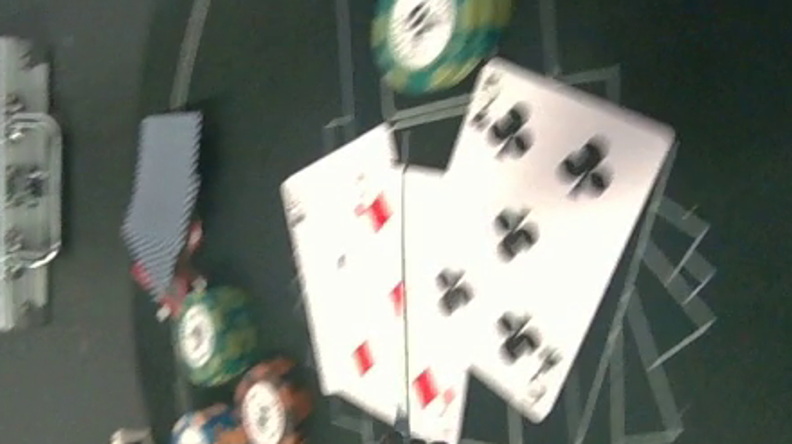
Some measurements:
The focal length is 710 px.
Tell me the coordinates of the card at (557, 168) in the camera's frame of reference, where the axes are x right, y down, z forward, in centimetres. (4.6, -1.7, 18.9)
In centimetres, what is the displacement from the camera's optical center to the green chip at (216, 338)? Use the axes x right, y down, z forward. (-7.1, 4.4, 29.4)
